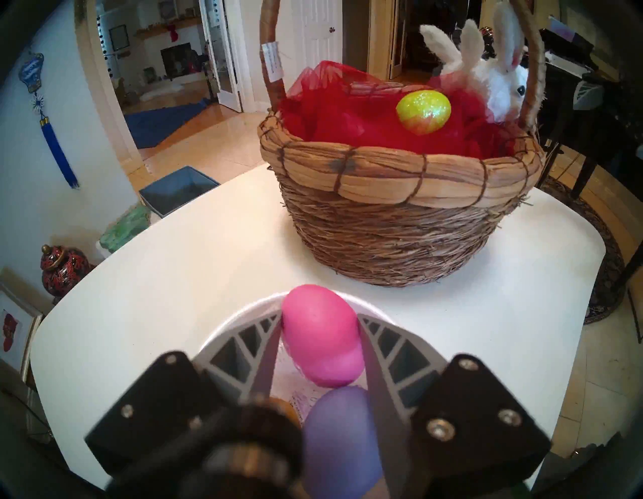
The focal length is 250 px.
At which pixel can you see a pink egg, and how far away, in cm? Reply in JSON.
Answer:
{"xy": [322, 334], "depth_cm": 12.0}

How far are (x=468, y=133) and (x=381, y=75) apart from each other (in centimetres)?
440.1

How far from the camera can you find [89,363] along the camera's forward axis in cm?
17.1

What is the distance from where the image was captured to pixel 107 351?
181mm

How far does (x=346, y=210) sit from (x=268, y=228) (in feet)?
0.48

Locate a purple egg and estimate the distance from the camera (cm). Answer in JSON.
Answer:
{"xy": [339, 442], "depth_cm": 9.5}

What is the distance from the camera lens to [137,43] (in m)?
3.36

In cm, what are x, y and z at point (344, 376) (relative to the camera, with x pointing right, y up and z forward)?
(1.2, -6.6, 12.3)

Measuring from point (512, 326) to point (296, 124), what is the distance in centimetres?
25.7

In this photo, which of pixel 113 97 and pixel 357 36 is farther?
pixel 357 36

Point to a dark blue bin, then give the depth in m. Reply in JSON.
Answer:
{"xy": [179, 190], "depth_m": 1.381}

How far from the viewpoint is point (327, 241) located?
0.645ft

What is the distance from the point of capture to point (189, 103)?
352.2 centimetres

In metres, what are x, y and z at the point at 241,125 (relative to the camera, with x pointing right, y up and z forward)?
(-0.917, 1.419, 2.698)

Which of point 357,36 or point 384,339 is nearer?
point 384,339

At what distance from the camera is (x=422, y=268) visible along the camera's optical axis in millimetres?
190

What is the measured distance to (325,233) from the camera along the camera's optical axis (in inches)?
7.44

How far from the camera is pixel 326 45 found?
104.71 inches

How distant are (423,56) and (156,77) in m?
4.89

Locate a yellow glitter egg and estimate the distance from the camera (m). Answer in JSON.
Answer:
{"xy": [424, 112], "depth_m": 0.171}

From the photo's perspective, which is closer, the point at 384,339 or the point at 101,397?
the point at 384,339
